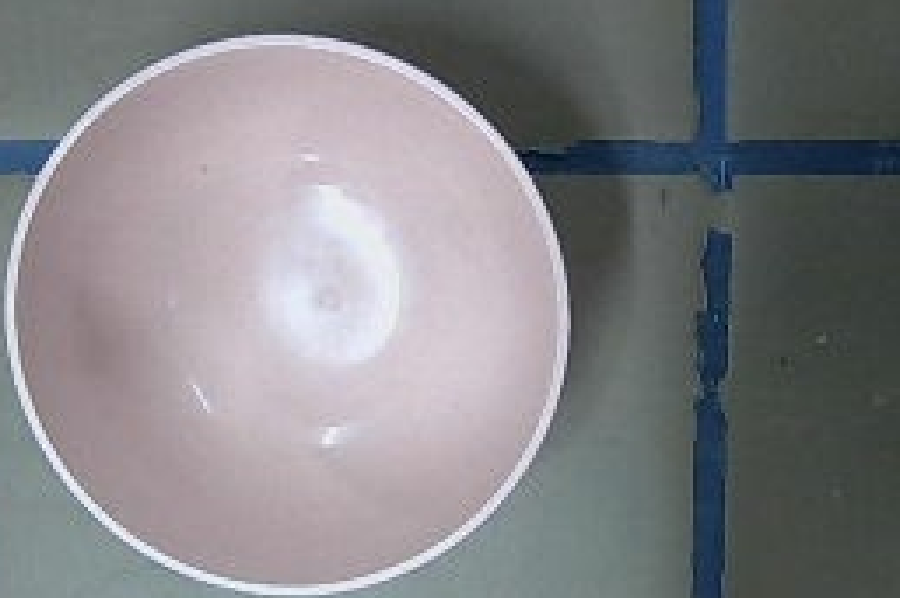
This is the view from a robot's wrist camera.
Q1. teleop here, will the pink bowl fit between the pads at 60 millimetres open?
A1. No.

